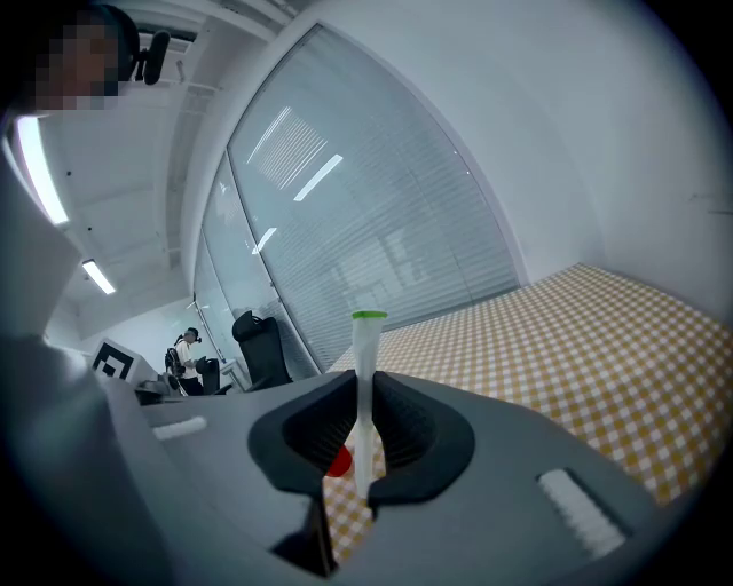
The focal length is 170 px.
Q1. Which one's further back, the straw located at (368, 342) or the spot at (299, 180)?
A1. the spot at (299, 180)

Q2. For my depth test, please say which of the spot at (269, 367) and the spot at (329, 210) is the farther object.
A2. the spot at (269, 367)

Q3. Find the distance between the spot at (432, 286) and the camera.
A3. ~0.543 m

